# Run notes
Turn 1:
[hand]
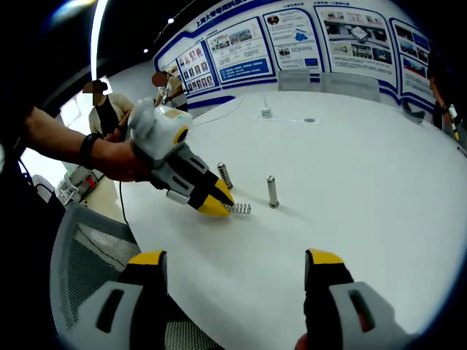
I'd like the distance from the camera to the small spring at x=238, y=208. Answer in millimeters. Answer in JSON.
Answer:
{"answer_mm": 250}
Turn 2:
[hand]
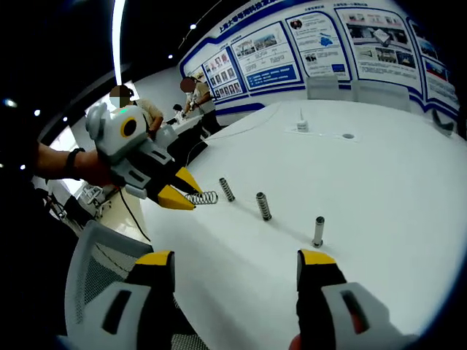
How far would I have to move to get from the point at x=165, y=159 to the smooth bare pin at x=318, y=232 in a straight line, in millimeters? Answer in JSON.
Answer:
{"answer_mm": 230}
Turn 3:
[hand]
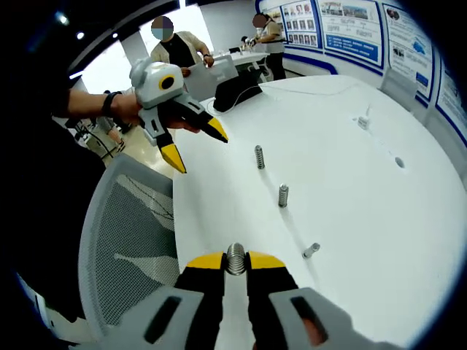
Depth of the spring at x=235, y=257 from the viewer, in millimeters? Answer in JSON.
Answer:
{"answer_mm": 106}
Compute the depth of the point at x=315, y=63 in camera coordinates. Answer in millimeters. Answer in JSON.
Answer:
{"answer_mm": 2011}
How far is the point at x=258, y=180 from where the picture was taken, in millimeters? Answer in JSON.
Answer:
{"answer_mm": 314}
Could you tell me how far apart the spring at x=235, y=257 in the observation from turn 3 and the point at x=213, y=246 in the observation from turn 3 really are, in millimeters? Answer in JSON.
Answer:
{"answer_mm": 160}
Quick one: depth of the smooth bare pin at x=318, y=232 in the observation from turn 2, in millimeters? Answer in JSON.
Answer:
{"answer_mm": 167}
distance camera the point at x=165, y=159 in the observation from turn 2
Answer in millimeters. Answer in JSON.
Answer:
{"answer_mm": 205}
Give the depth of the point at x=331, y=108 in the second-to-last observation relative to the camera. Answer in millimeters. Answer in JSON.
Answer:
{"answer_mm": 634}
